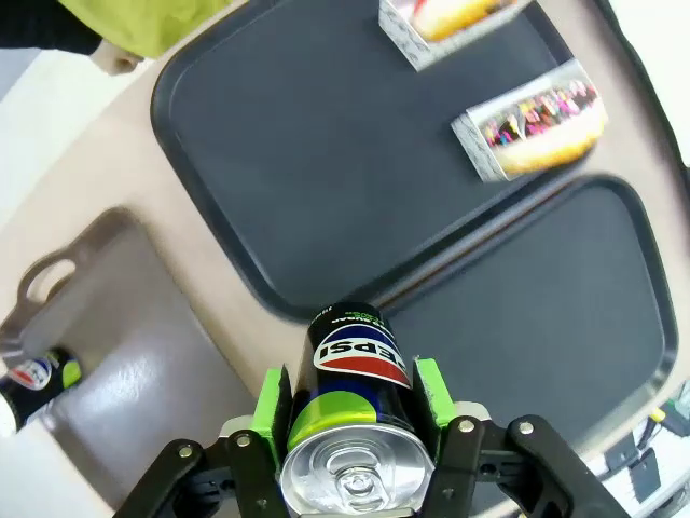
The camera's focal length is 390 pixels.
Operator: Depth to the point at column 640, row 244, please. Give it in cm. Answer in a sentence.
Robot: Its depth is about 30.0 cm.
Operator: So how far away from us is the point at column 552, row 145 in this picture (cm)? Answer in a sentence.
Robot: It's about 20.3 cm away.
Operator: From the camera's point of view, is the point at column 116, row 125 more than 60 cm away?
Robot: no
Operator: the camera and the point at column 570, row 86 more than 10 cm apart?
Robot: yes
